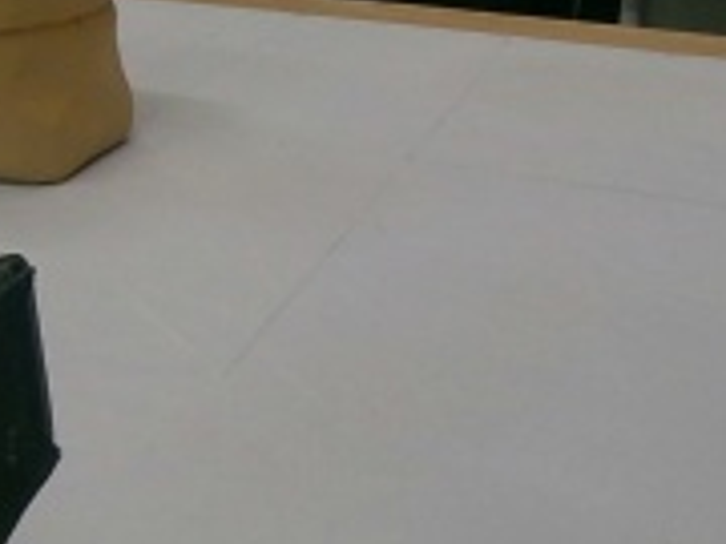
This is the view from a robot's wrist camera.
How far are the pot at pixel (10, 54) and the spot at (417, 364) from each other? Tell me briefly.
Roughly 17.8cm.
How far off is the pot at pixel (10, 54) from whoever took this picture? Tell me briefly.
I'd say 30.0cm.
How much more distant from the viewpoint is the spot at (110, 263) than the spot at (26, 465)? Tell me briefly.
The spot at (110, 263) sits 19.3cm further back.
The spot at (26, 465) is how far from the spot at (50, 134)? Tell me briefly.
25.1cm or so.
